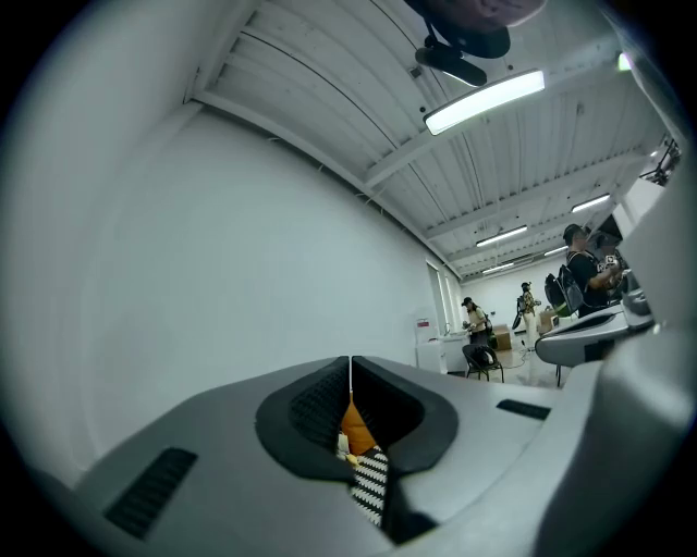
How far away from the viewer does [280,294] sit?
3.155 ft

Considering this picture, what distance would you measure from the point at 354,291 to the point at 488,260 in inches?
207.81

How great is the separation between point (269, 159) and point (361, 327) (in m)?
1.666

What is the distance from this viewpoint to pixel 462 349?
1.920m

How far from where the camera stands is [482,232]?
3109mm

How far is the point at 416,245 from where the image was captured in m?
3.097

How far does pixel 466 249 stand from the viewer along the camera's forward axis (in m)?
3.942

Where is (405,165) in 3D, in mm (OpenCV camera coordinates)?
(700, -1367, 1744)

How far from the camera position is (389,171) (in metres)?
1.609

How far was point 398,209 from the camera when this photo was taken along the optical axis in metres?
2.314

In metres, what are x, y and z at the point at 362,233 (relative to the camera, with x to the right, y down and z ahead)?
(0.148, -0.486, 1.808)

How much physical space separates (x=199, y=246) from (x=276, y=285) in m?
0.487

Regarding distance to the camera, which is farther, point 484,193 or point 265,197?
point 484,193

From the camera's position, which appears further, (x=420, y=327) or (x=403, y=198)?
(x=403, y=198)

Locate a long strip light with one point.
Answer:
[486, 99]

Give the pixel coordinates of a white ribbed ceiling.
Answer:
[361,97]

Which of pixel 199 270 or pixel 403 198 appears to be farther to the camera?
pixel 403 198

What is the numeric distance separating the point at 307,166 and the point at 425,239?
255.6cm

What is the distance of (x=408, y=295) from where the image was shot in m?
2.206
